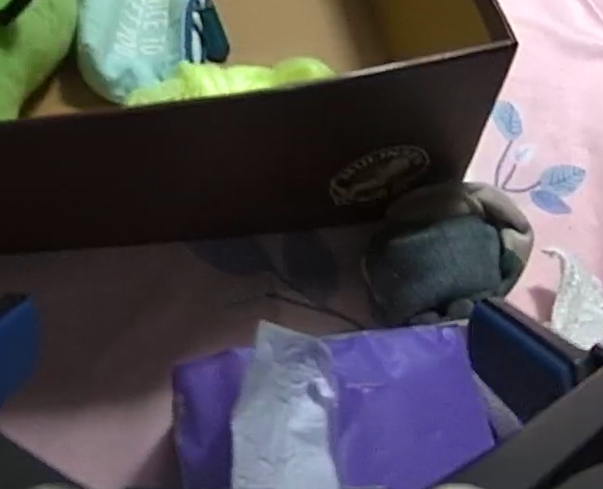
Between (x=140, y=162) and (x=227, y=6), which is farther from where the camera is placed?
(x=227, y=6)

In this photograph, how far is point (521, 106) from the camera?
37.7 centimetres

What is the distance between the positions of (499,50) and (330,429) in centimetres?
14.5

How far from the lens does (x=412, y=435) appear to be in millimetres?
212

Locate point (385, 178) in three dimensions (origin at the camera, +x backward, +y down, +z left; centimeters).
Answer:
(-28.8, -2.7, -3.6)

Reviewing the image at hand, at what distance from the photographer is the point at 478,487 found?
6.8cm

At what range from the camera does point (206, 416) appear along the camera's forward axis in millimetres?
216

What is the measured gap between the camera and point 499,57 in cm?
23.9

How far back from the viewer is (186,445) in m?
0.216

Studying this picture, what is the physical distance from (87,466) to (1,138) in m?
0.134

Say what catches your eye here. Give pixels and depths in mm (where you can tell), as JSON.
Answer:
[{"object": "grey plush", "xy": [450, 249], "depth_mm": 265}, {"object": "light blue sock", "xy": [137, 15], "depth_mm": 358}, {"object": "neon yellow cloth", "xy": [229, 79]}, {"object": "dark brown box", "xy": [91, 171], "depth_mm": 237}, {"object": "purple bag", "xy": [386, 401], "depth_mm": 215}]

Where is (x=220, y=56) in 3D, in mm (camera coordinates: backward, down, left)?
(-366, -103, 44)

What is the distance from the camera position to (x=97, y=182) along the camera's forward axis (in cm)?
24.6

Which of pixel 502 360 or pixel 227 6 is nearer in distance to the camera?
pixel 502 360

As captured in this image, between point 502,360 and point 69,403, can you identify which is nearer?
point 502,360

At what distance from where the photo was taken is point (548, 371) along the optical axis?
110mm

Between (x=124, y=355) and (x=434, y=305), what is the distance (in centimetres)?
12.9

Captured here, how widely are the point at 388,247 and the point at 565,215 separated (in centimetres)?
12.8
